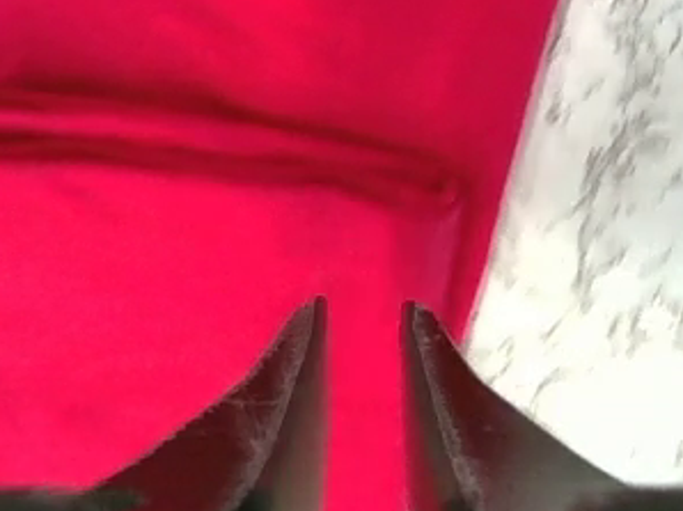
[request] How far does the camera sit from the surface at (370, 386)?
[reply] 7.6 inches.
[request] How far does the surface at (466, 441) lie from the point of view of this shot?
[reply] The depth is 3.6 inches.
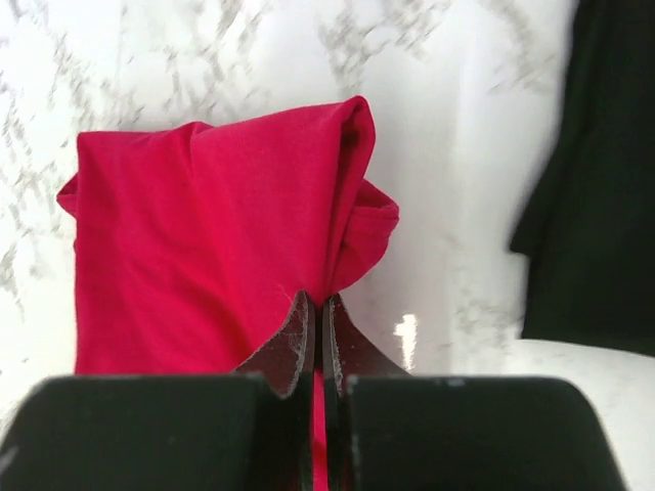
[request] How far does the camera sit from the surface at (301, 370)?
[reply] 3.1 inches.
[request] How far does the surface at (24, 100) lie from the point of view of this shot?
[reply] The depth is 10.5 inches.
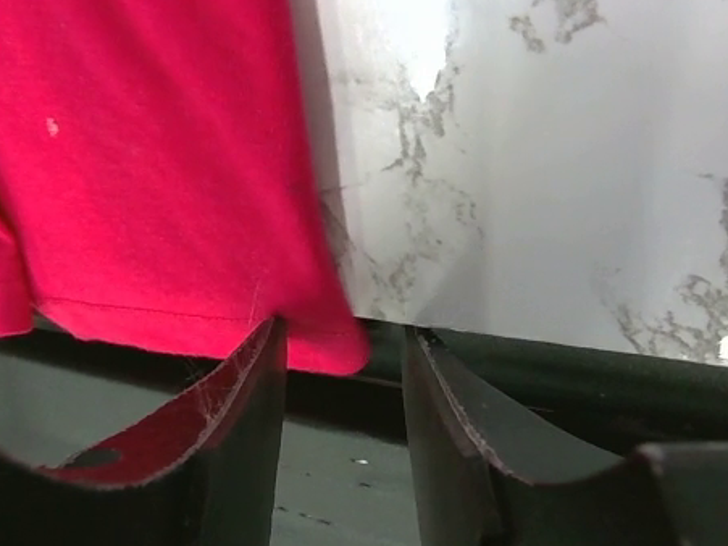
[request] How far does the camera sit from the surface at (207, 128)?
[reply] 4.8 inches.
[request] How far does the surface at (370, 186) lie from the point of view of this shot?
[reply] The depth is 4.7 inches.
